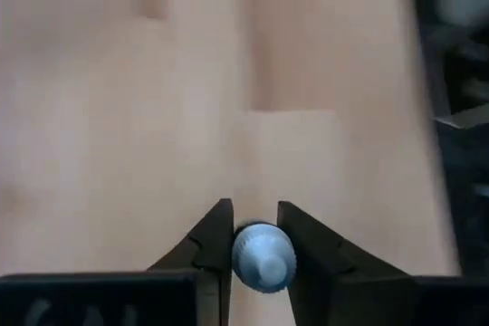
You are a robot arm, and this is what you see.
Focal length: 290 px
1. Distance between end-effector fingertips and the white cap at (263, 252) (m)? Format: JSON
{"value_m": 0.038}
